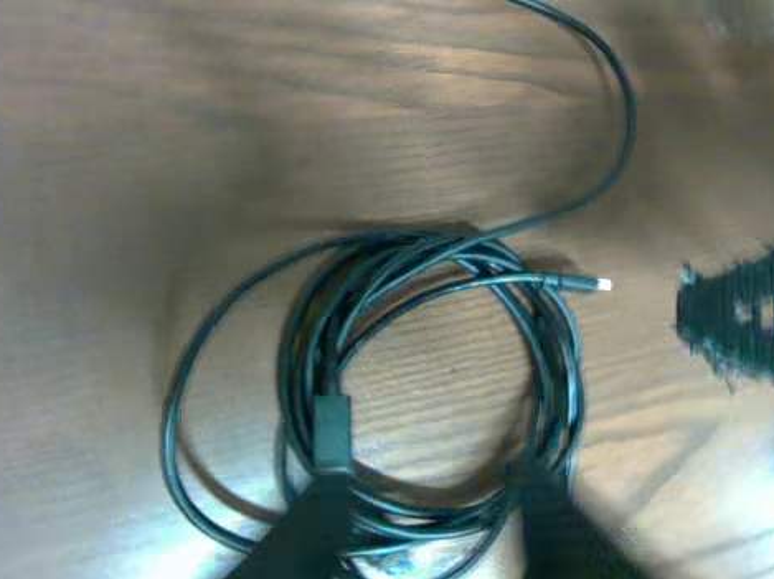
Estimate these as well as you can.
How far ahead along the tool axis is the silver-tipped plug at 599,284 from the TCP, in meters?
About 0.176 meters.

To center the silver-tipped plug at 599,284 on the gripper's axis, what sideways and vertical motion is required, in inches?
It's 3.4 inches right and 1.6 inches down in the gripper's frame.

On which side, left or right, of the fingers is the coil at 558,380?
Confirmed: right.

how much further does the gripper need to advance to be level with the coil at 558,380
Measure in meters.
Something like 0.140 meters.

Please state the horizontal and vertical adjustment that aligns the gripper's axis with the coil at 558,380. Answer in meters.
The alignment correction needed for the coil at 558,380 in gripper coordinates is 0.062 meters right and 0.074 meters down.

